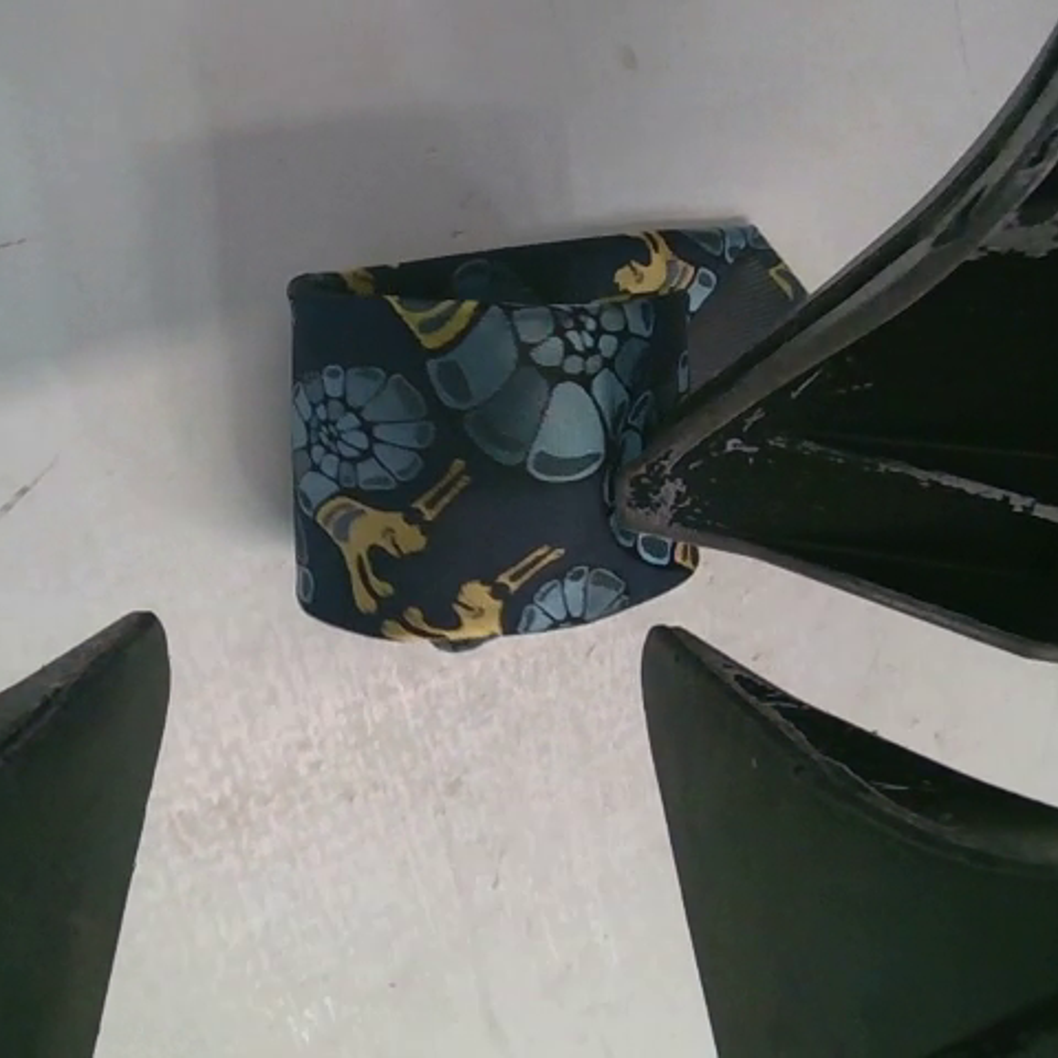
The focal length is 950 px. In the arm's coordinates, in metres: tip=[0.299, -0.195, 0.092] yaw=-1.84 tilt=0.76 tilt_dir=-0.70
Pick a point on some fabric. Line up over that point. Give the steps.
Fabric: pixel (499, 364)
Going straight down, the gripper lands at: (312, 574)
Offset right in the picture ~ 0.028 m
Offset up in the picture ~ 0.042 m
Picture right, in the arm's axes = (cos(yaw), sin(yaw)) = (cos(-1.84), sin(-1.84)) = (-0.266, -0.964)
Picture up, in the arm's axes = (-sin(yaw), cos(yaw)) = (0.964, -0.266)
Move = offset right * picture right + offset up * picture up = 0.028 * (-0.266, -0.964) + 0.042 * (0.964, -0.266) = (0.033, -0.038) m
Target = tip + move = (0.299, -0.195) + (0.033, -0.038) = (0.332, -0.233) m
Distance to move = sqrt(0.033**2 + (-0.038)**2) = 0.050 m
Lined up to begin with (within 0.02 m)? 0.050 >= 0.02, so no
